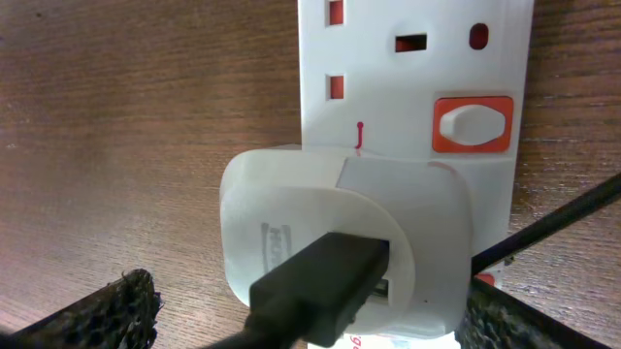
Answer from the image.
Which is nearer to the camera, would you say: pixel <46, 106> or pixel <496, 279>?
pixel <496, 279>
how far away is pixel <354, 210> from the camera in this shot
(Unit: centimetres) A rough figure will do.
7
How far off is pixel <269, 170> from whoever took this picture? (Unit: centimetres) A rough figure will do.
8
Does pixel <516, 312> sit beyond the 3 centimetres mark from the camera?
Yes
